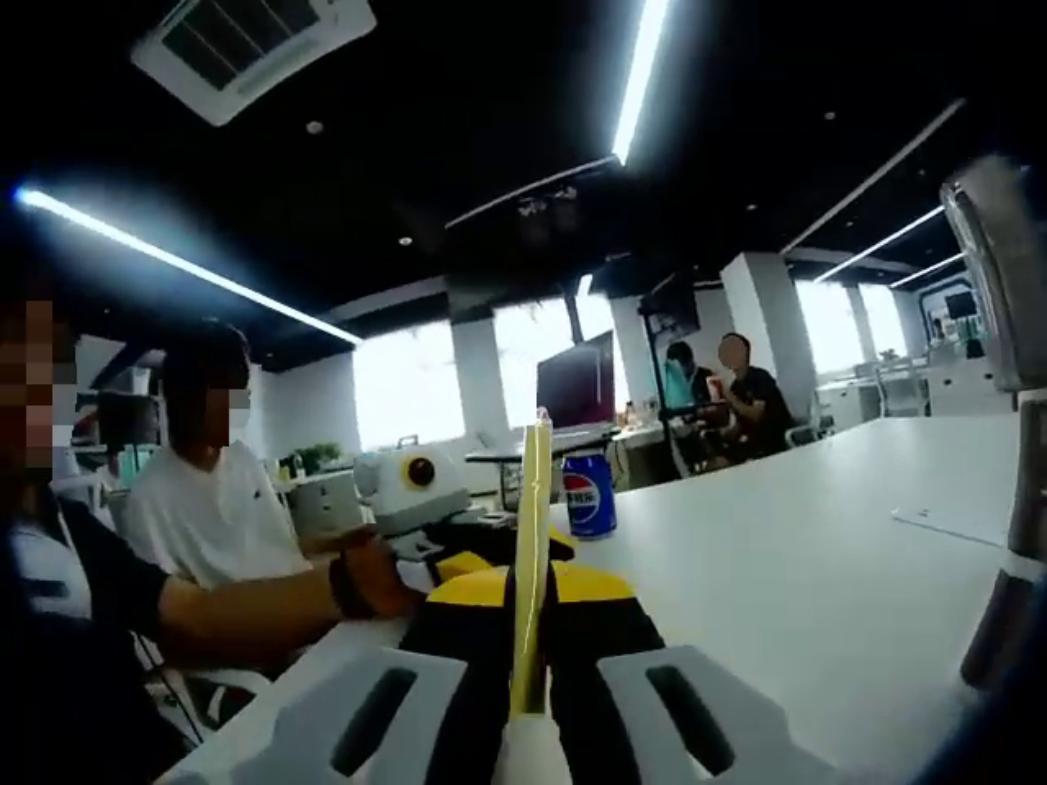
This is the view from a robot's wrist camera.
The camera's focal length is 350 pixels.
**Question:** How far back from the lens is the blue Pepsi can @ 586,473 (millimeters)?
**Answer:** 420 millimeters or so.

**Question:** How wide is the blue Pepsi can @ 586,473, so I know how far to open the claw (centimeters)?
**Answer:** Something like 5.8 centimeters.

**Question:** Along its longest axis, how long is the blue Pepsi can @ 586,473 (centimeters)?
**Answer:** About 10.5 centimeters.

